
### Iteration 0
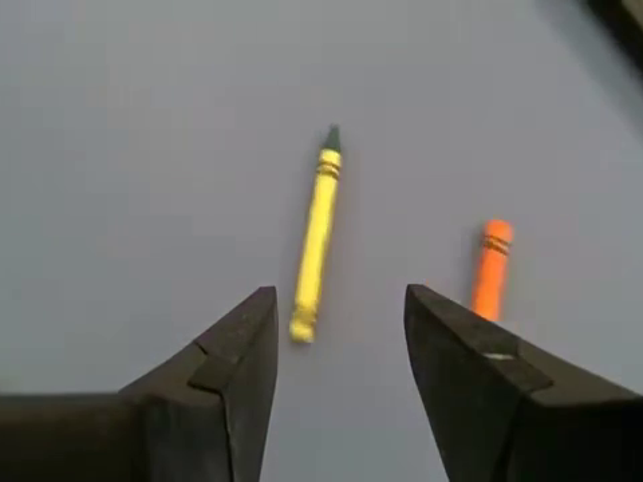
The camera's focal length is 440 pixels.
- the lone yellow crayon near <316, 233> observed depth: 17.3cm.
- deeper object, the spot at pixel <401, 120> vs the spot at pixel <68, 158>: The spot at pixel <401, 120>.

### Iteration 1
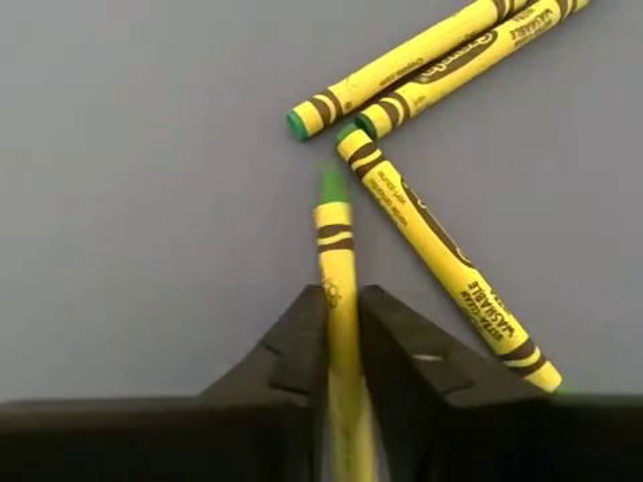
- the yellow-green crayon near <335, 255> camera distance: 10.7cm.
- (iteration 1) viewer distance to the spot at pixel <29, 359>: 10.4cm.

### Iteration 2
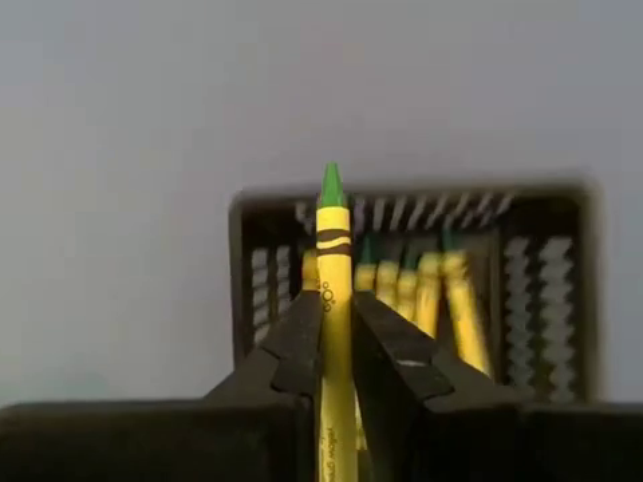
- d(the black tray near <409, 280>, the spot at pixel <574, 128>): 9.1cm.
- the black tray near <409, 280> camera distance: 17.5cm.

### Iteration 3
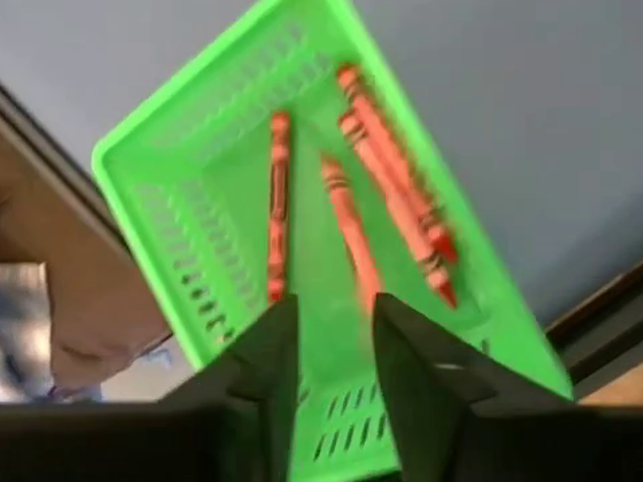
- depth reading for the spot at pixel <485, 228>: 18.4cm.

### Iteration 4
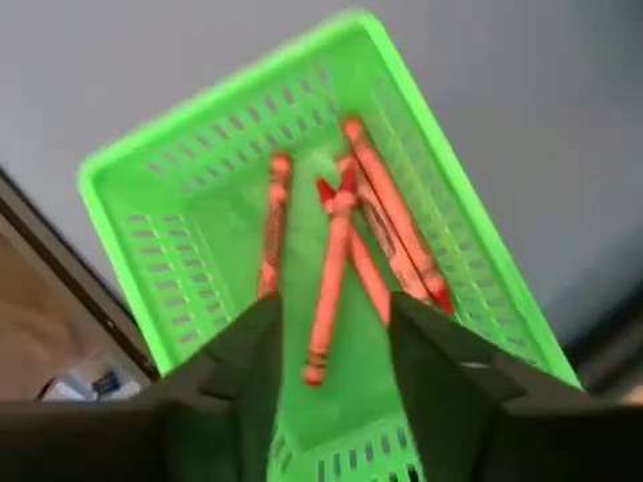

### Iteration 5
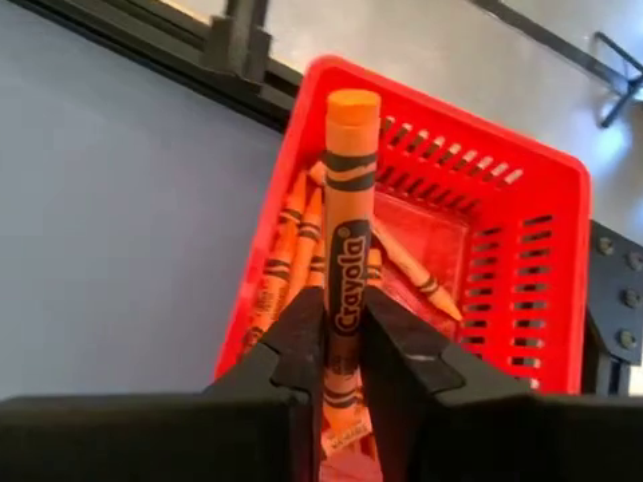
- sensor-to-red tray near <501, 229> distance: 19.3cm.
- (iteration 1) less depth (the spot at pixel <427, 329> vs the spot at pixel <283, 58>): The spot at pixel <427, 329>.
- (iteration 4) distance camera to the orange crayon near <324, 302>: 18.6cm.
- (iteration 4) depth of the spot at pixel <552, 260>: 19.0cm.
